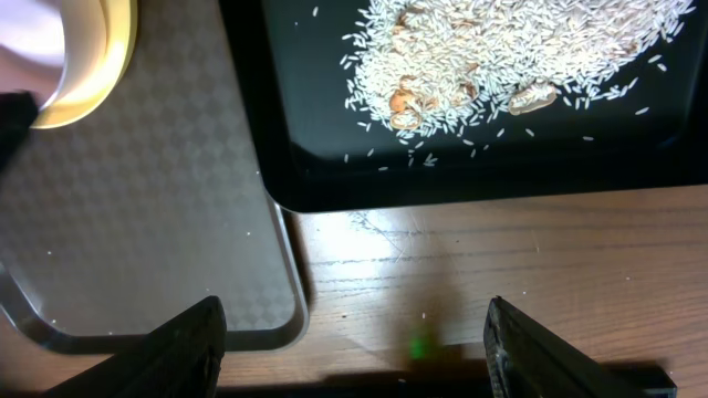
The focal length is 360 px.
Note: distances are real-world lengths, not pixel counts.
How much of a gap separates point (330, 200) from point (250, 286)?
12.6cm

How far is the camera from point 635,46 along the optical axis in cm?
20.3

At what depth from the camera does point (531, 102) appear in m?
0.219

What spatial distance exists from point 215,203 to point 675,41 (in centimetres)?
31.3

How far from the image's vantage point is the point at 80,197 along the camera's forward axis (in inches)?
11.45

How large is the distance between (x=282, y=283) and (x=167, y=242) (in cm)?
10.2

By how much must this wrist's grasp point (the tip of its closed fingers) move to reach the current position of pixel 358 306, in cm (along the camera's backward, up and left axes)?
(-21.5, -6.0, -0.7)

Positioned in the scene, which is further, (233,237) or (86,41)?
(233,237)

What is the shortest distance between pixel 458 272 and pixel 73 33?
11.66 inches

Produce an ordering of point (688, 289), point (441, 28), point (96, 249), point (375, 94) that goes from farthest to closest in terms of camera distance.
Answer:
point (96, 249), point (688, 289), point (375, 94), point (441, 28)

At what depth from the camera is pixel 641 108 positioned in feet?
0.711

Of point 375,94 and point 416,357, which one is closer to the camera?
point 375,94

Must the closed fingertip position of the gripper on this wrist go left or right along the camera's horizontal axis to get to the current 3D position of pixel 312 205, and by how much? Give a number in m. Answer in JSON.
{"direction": "left", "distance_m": 0.025}

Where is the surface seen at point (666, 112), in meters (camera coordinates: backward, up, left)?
(-0.216, 0.052, -0.192)

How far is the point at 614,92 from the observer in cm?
21.4

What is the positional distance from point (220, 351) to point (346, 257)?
0.198 m

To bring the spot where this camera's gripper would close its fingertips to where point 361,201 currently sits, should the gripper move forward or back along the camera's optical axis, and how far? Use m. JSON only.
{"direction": "forward", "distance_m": 0.137}

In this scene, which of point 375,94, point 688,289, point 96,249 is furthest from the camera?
point 96,249

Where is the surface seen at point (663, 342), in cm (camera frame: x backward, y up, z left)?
(-28.9, -11.8, -25.4)

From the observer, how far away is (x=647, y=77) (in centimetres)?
20.9

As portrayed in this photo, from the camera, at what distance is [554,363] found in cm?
6.3

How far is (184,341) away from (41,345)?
408 mm

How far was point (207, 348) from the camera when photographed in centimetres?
8.4

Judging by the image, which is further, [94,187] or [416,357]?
[416,357]

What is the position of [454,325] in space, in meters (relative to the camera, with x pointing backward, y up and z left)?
(-0.307, -0.110, -0.089)

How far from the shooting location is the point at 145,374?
62mm

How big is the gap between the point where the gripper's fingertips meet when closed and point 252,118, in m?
0.160
